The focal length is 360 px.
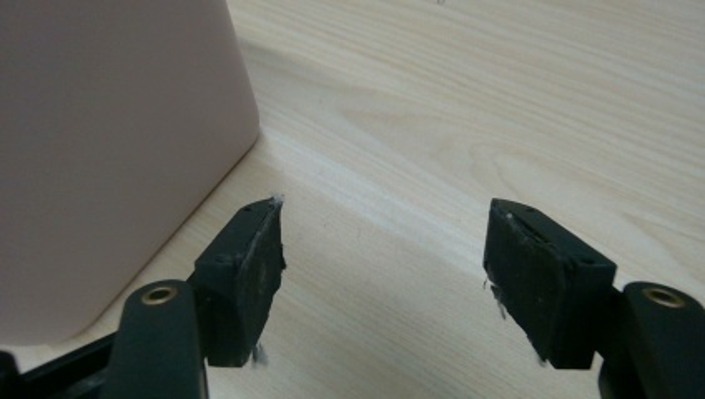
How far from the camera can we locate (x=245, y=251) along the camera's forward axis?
7.3cm

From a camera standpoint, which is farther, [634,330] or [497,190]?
[497,190]

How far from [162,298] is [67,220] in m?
0.08

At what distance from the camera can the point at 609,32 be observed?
0.809ft

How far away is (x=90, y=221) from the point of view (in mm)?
128

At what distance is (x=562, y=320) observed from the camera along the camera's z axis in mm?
69

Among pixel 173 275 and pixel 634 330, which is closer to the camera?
pixel 634 330

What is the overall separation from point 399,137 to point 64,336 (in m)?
0.18

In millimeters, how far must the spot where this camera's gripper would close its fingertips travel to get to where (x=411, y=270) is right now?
64

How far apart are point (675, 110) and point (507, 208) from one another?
0.667 feet

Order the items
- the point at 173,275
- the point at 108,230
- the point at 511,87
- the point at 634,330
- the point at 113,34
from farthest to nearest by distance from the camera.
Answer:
the point at 511,87
the point at 173,275
the point at 108,230
the point at 113,34
the point at 634,330

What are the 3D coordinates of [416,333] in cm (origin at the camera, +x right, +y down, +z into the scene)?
(2.8, 5.7, 15.4)

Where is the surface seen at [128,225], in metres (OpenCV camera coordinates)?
(-0.090, 0.011, 0.145)

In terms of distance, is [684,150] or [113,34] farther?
[684,150]

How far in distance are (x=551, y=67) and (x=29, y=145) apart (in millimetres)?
263

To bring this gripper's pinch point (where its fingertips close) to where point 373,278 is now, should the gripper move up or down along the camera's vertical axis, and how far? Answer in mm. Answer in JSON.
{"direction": "down", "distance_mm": 30}

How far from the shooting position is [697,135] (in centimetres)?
20.4

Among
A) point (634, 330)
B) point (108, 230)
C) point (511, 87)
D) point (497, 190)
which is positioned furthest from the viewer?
point (511, 87)

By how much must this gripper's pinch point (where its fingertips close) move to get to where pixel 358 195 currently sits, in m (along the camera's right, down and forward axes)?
(-0.006, -0.008, 0.073)

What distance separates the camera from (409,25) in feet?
0.82

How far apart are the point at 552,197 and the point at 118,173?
0.20m

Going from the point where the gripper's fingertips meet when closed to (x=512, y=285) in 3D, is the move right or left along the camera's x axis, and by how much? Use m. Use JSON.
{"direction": "right", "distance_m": 0.030}

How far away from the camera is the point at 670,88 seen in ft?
0.73

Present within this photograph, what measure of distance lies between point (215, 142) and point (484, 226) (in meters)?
0.14

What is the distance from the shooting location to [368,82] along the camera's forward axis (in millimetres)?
224

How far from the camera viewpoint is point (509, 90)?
0.22 meters

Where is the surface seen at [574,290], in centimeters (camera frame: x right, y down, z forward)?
(4.1, 1.7, 6.7)
